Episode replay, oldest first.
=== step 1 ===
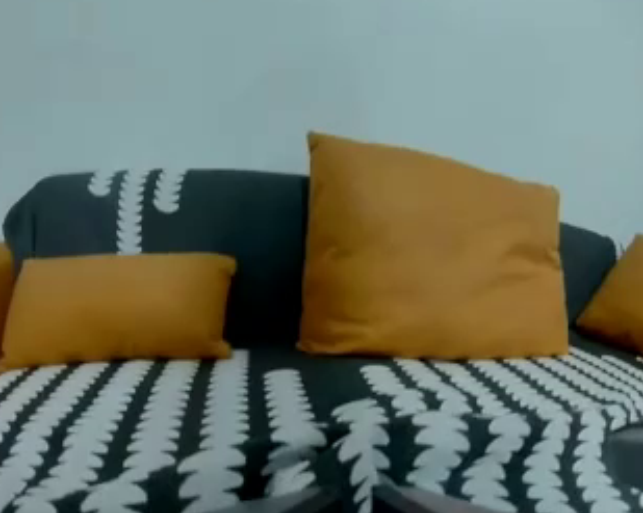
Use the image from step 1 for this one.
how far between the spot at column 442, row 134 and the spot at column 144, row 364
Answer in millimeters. 709
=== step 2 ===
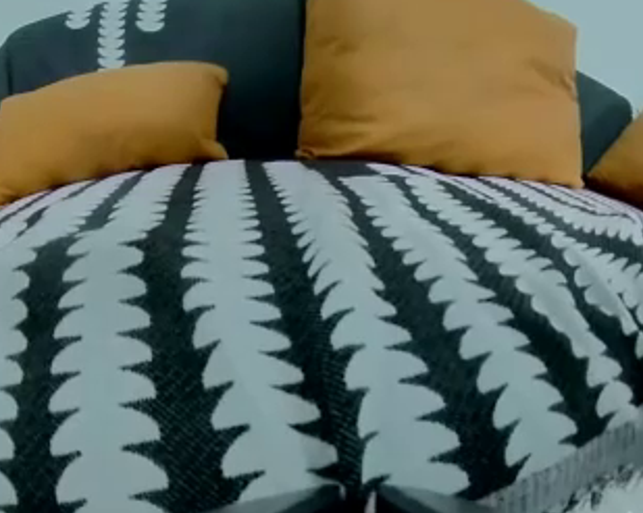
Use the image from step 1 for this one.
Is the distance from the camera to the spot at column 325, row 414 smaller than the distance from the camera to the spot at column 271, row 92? yes
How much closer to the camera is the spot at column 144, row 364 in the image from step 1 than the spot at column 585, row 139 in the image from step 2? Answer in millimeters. 254
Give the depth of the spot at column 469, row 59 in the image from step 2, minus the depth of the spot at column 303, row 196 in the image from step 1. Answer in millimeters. -156
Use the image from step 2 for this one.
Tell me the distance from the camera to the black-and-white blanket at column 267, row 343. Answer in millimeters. 127
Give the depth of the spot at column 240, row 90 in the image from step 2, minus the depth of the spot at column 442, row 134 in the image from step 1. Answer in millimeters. -190
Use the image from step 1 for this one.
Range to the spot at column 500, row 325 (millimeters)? 435
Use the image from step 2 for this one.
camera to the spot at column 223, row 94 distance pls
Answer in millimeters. 469
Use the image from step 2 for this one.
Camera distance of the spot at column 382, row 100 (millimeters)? 414
